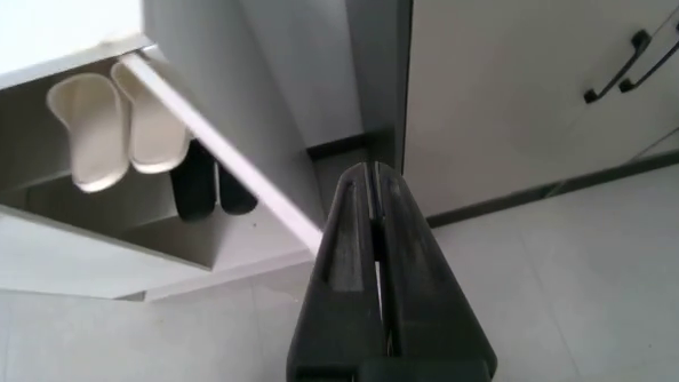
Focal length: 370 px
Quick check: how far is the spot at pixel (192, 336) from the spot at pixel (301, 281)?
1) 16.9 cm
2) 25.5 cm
2
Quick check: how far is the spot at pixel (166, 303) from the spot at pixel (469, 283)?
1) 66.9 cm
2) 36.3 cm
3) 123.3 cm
1
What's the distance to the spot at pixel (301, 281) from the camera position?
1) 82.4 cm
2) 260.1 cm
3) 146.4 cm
1
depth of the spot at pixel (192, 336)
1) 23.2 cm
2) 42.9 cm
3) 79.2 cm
3
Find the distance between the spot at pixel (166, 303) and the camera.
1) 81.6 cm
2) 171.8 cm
1
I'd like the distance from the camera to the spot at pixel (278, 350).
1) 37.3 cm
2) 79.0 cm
2
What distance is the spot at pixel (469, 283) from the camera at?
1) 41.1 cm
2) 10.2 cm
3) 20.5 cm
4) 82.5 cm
4
